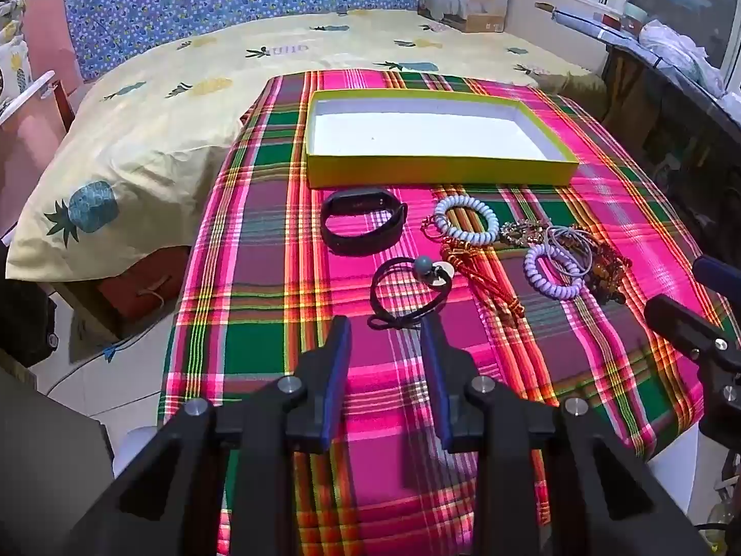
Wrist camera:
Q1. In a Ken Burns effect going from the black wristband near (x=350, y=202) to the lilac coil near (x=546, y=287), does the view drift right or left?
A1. Right.

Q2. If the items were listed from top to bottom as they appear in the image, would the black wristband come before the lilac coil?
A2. Yes.

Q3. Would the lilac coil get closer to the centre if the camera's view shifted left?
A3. No.

